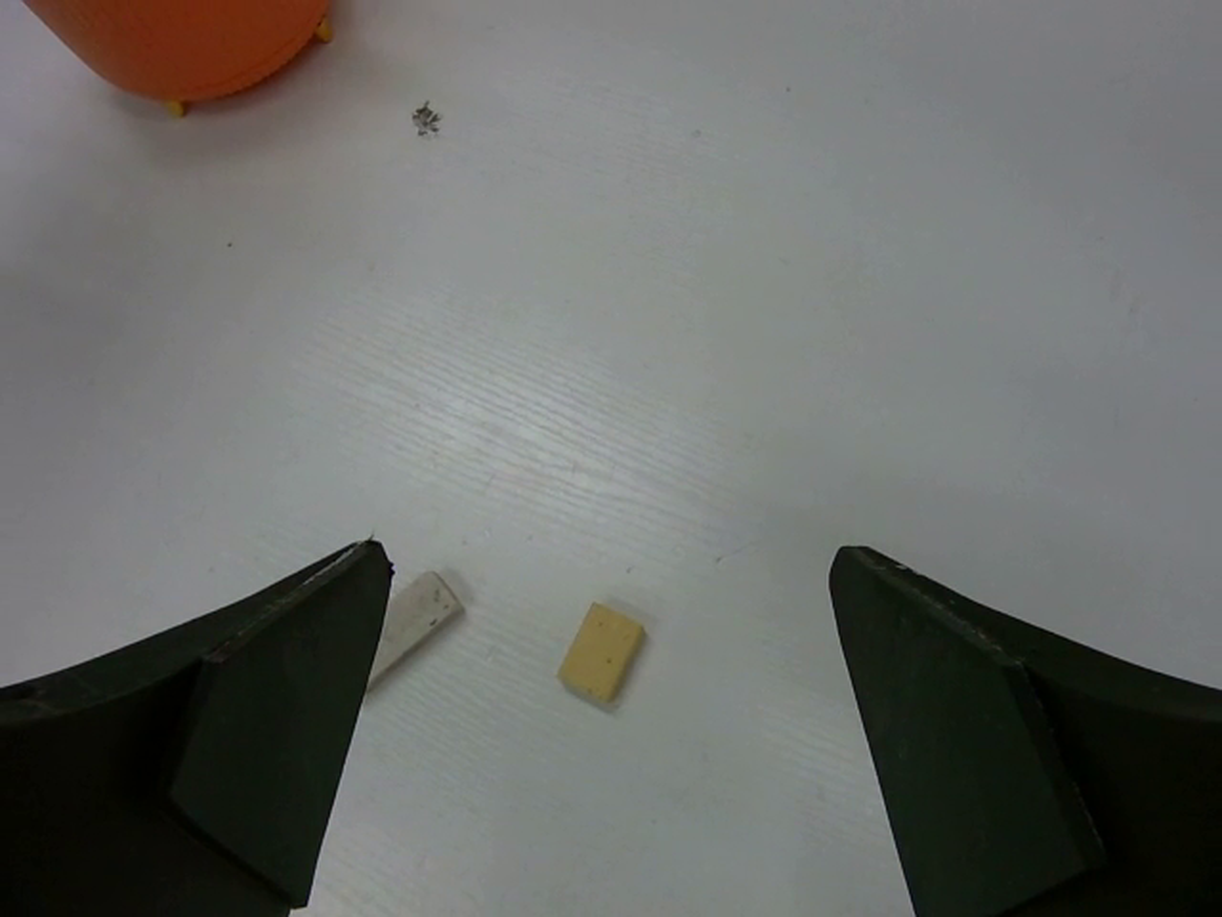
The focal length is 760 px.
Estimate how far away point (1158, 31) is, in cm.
36.6
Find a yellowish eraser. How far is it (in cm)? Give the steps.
Location: (602, 652)
Opposite edges: (580, 698), (623, 610)
Apparent size = √((623 - 580)² + (698 - 610)²) = 98 px
True size ≈ 3.7 cm
Distance = focal length × true size / apparent size = 760 × 3.7 / 98 = 28.7 cm
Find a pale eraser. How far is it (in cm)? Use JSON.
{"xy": [411, 619], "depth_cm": 29.3}
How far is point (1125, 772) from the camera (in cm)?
6.3
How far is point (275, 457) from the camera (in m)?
0.332
